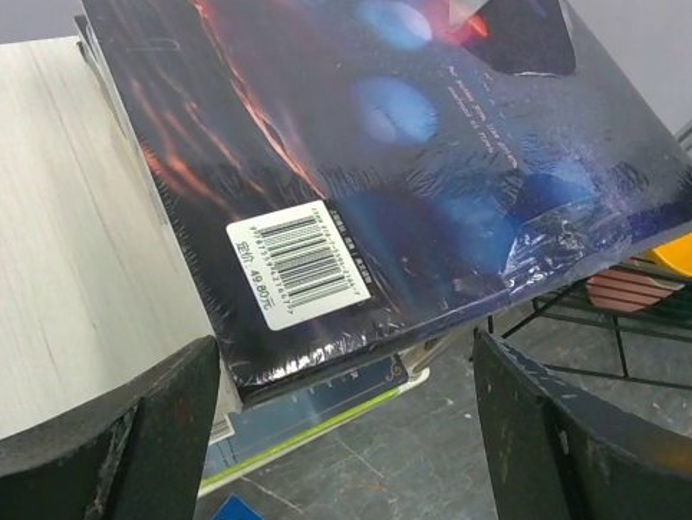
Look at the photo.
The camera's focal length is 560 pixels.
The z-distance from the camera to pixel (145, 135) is 171 millimetres.
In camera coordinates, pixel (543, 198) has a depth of 202 millimetres.
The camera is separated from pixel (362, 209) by 177 millimetres.
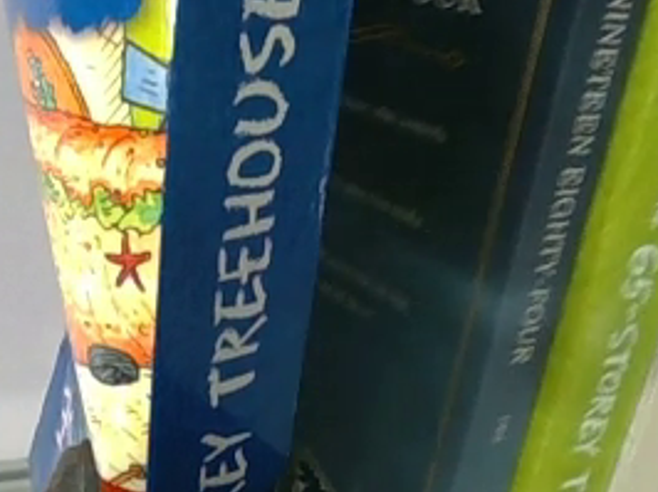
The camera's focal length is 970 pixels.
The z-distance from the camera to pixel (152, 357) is 101 millimetres.
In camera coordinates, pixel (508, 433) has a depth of 187 millimetres.
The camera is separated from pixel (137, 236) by 96 millimetres.
